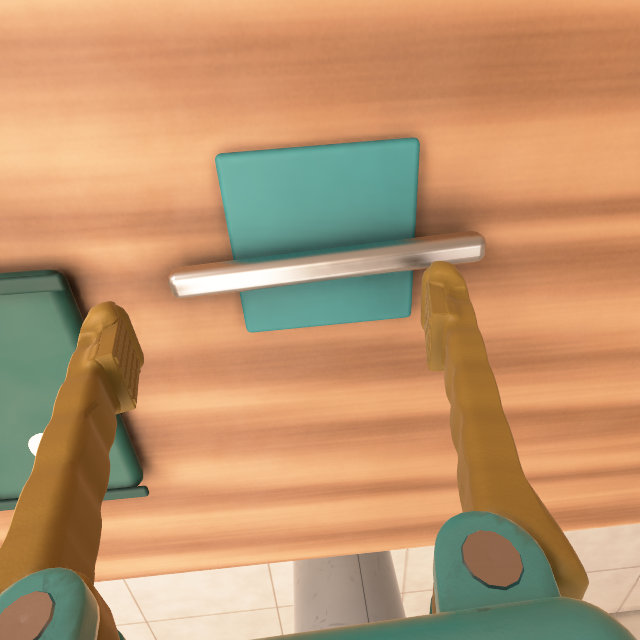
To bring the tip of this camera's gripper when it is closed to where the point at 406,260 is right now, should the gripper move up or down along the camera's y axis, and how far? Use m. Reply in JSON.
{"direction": "up", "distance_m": 0.024}

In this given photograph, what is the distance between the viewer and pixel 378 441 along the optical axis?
0.267 m

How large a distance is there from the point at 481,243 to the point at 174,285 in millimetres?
142

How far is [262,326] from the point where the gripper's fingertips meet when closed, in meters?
0.037

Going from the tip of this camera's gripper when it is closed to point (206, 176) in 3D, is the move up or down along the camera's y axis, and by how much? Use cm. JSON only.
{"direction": "up", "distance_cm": 6.1}

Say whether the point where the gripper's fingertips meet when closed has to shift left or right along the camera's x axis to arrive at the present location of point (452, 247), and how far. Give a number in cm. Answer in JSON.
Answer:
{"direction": "right", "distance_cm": 7.9}

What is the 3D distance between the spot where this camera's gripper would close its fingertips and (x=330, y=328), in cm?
5.1

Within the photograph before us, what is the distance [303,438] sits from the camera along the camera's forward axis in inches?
10.24

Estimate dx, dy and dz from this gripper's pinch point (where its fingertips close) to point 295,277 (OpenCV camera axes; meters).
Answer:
(0.007, -0.016, 0.007)

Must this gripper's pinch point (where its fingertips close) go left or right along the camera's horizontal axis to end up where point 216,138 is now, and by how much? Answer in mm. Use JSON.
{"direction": "left", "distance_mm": 27}

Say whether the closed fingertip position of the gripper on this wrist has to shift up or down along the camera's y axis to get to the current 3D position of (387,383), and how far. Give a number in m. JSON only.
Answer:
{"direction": "down", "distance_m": 0.042}

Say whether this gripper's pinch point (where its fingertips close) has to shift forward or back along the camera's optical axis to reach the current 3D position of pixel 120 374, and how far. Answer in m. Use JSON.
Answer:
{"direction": "back", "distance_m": 0.037}

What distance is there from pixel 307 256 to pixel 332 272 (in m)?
0.014

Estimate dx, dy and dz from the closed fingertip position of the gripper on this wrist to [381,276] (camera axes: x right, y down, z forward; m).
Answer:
(0.049, -0.019, 0.025)

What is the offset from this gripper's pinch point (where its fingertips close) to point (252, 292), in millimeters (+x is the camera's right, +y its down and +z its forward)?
(-16, -11, 24)

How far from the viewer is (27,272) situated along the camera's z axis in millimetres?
184

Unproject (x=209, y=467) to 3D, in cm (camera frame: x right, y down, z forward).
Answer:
(-7.4, 9.9, 26.6)

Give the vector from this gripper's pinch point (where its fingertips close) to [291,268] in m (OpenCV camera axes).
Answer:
(0.005, -0.020, 0.005)

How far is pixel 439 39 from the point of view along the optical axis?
0.159 metres
